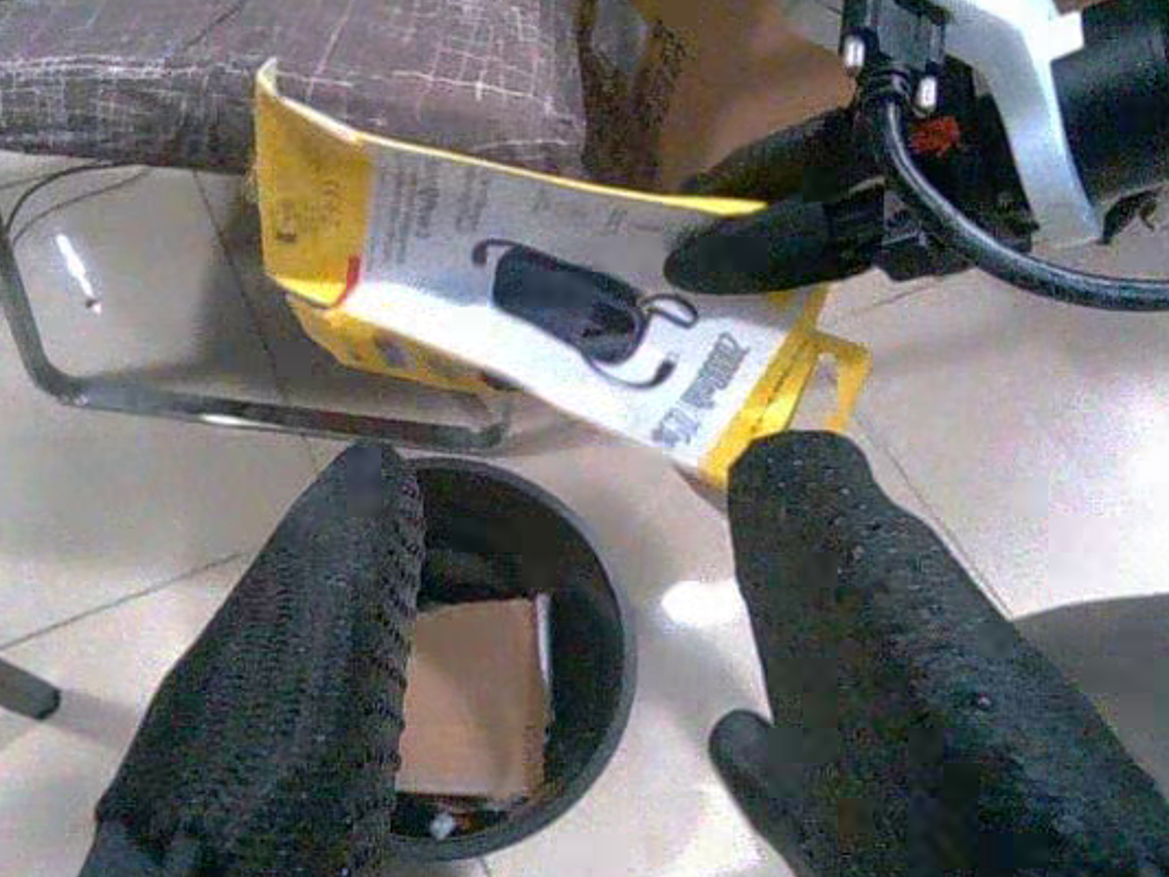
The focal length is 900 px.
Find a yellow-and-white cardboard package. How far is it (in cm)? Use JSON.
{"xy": [422, 259], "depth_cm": 28.0}
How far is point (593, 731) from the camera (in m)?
0.584
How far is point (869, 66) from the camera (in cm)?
16.9
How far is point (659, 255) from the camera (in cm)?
25.4
